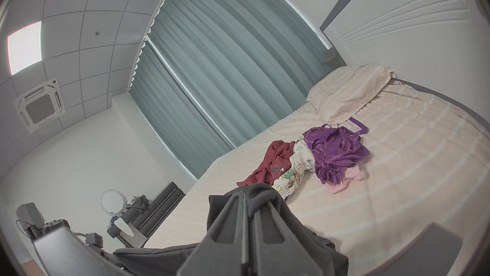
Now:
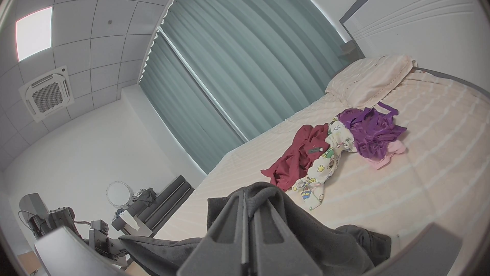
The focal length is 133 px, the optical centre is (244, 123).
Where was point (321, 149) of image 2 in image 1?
[282, 169]
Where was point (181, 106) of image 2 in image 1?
[170, 114]
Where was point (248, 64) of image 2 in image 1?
[231, 73]
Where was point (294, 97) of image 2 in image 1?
[278, 105]
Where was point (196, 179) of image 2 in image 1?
[188, 185]
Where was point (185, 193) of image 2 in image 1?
[177, 200]
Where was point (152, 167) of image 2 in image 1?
[144, 174]
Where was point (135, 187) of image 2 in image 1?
[128, 195]
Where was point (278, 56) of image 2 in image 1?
[260, 64]
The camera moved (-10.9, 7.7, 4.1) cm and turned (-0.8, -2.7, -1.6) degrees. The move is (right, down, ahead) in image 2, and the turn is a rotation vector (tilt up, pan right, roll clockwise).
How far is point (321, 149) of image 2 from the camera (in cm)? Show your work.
In image 1: (282, 169)
Lens distortion: too large to triangulate
Estimated depth ≈ 41.5 cm
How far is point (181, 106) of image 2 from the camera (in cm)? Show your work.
In image 1: (170, 114)
Lens distortion: too large to triangulate
Estimated depth ≈ 233.8 cm
